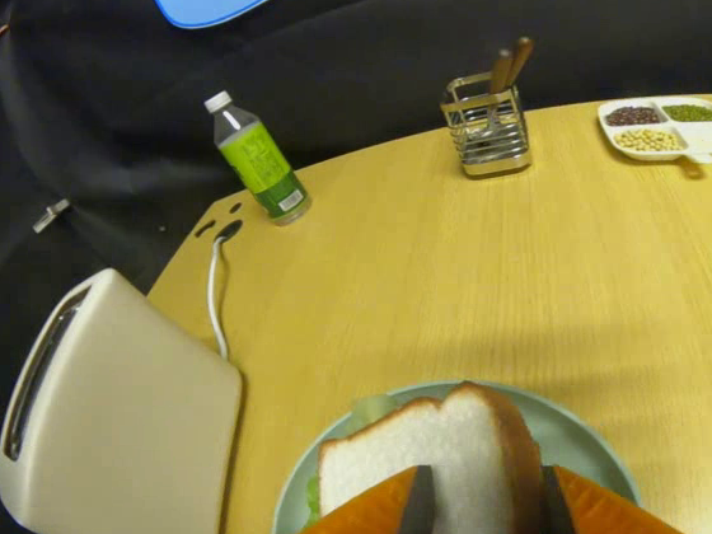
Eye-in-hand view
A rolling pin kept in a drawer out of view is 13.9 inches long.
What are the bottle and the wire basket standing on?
A light wooden table

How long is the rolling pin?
The rolling pin is 13.9 inches long.

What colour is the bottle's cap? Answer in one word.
White

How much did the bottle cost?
The photo doesn't show a price, so I can't tell what the bottle cost.

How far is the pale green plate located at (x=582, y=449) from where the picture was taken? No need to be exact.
16 cm.

